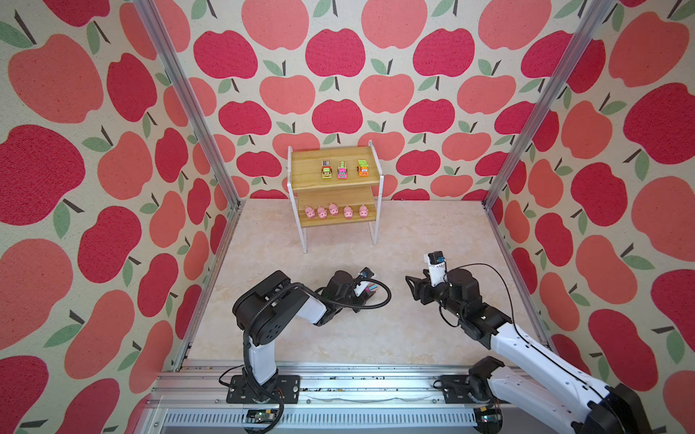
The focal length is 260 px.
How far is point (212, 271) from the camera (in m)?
1.063
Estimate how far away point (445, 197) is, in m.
1.267
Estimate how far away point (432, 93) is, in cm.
91.1
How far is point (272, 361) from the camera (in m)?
0.631
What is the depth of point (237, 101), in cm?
92.1
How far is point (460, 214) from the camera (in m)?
1.194
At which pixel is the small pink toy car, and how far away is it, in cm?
(342, 174), 82.4 cm
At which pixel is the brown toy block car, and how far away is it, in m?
(327, 170), 0.821 m
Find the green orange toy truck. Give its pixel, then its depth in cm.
(362, 169), 83.2 cm
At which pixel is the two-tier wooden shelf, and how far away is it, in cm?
(328, 188), 81.6 cm
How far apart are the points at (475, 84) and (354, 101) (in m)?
0.405
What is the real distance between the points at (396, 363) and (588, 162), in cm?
80.1
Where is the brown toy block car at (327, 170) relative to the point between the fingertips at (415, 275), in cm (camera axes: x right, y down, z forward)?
-27.4, -32.7, -0.6
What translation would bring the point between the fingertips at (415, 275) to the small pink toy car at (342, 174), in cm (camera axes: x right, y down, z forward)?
-22.6, -31.6, -0.4
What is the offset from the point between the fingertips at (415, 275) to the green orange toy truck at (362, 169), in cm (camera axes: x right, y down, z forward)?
-16.3, -33.4, 0.4
